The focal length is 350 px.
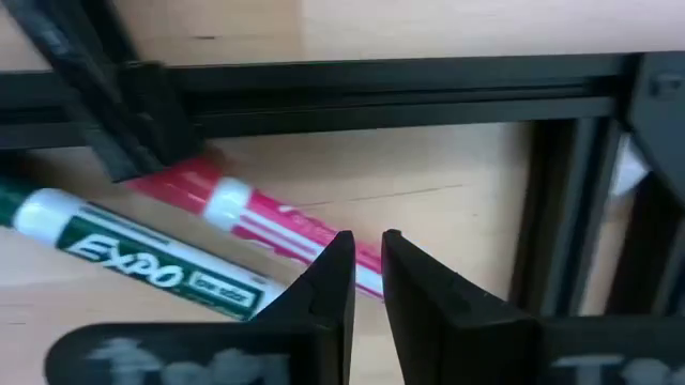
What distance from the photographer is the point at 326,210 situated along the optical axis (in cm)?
13.7

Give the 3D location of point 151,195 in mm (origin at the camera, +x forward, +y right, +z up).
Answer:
(115, -63, -2)

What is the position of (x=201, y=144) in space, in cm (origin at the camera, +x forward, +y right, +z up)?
(10.3, -4.1, 1.3)

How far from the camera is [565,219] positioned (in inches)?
5.36

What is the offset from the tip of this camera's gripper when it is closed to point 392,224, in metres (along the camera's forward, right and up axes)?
(0.034, 0.010, 0.004)

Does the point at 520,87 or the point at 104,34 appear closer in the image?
the point at 104,34

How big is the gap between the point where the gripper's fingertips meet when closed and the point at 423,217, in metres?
0.042

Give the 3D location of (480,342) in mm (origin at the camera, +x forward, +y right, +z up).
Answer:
(49, 20, -22)

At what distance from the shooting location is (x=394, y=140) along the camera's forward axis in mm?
131

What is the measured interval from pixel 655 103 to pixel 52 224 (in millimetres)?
206

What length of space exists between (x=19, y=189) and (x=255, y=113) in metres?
0.079

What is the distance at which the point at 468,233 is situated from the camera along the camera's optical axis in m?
0.150

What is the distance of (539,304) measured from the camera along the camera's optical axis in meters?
0.152

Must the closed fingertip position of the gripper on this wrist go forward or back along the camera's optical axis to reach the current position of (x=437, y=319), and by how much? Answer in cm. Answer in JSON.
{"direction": "back", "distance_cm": 4.6}

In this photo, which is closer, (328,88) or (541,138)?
(328,88)

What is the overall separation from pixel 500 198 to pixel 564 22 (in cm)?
6.8

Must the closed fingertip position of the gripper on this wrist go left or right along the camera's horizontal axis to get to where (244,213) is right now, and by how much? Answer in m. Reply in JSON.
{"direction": "left", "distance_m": 0.043}

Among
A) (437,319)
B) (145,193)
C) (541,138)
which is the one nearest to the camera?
(437,319)

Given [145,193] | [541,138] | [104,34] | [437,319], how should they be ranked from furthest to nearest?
[541,138] > [145,193] > [104,34] > [437,319]

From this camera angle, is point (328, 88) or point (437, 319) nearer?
point (437, 319)

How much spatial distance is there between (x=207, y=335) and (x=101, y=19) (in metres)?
0.095

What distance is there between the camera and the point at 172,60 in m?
0.109

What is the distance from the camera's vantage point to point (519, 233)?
15.2 cm

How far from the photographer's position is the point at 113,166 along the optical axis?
0.095 metres

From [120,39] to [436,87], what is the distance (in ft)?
0.306

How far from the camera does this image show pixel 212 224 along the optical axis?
0.121 meters

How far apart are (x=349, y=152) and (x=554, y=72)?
0.074 m
